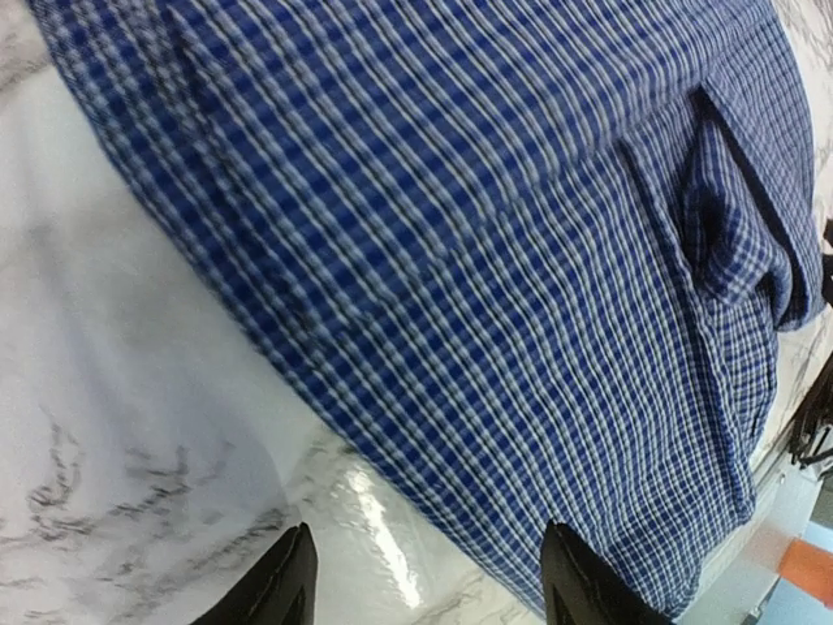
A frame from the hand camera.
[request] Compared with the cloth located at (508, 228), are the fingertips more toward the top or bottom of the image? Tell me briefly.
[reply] The fingertips are closer to the bottom edge than the cloth located at (508, 228).
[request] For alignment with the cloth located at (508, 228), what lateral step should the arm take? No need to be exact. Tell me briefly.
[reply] 2 cm to the right or so.
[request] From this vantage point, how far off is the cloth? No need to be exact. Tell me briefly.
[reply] The cloth sits about 11 cm away.
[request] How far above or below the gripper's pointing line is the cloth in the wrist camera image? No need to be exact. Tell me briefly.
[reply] Move 6 cm up.
